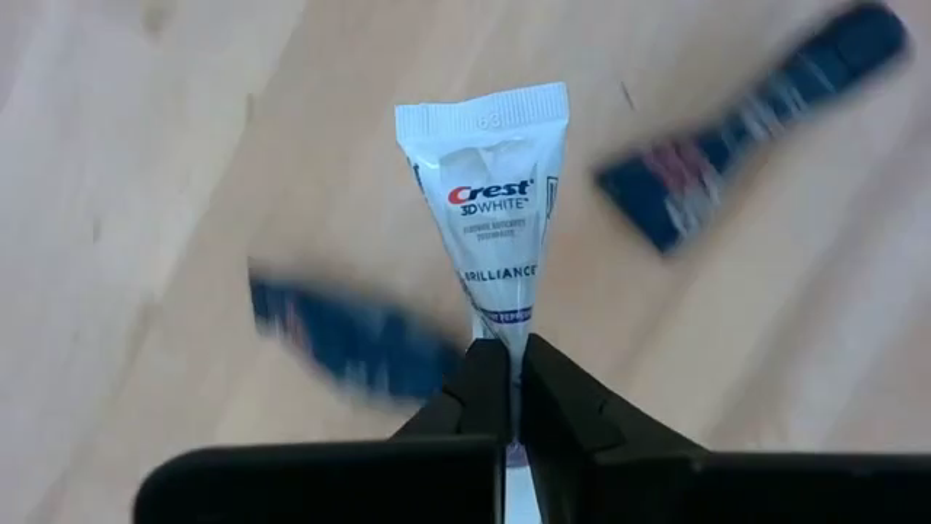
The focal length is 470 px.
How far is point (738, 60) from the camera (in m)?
0.191
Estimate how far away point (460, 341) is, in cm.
20.8
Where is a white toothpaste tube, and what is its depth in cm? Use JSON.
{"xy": [488, 189], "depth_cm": 10.4}
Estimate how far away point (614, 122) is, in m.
0.196
